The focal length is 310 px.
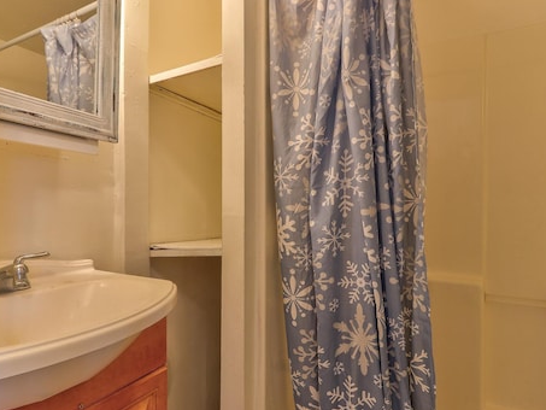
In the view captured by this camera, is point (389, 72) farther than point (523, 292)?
No

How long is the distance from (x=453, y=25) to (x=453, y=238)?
811 mm

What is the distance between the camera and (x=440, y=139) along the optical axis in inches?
50.7

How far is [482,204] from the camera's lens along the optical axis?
123cm

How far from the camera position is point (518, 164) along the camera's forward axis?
1.20 metres

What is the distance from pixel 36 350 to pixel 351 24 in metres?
0.95

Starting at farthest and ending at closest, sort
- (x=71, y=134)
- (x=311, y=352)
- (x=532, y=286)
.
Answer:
(x=532, y=286), (x=311, y=352), (x=71, y=134)

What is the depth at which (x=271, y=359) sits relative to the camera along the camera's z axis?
936 mm

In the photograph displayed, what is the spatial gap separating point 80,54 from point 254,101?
0.50m

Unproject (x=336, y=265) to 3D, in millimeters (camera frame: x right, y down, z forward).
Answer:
(172, 173, 894)

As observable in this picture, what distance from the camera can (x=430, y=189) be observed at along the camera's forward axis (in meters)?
1.29

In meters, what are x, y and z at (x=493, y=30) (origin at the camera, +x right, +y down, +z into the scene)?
(0.79, -0.63, 1.24)

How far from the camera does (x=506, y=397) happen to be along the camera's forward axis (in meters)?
1.19

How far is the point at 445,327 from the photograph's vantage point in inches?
48.7

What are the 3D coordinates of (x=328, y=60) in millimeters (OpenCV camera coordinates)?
(143, -391, 867)

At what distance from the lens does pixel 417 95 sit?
35.3 inches

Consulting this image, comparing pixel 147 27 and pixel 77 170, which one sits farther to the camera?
pixel 147 27

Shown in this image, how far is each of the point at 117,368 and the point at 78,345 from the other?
0.19 m

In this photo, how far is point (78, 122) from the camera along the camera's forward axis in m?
0.74

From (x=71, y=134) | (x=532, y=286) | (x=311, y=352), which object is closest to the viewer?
(x=71, y=134)

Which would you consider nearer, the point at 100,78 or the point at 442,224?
the point at 100,78

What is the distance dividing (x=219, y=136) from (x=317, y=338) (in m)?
0.93

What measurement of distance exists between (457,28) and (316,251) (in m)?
1.06
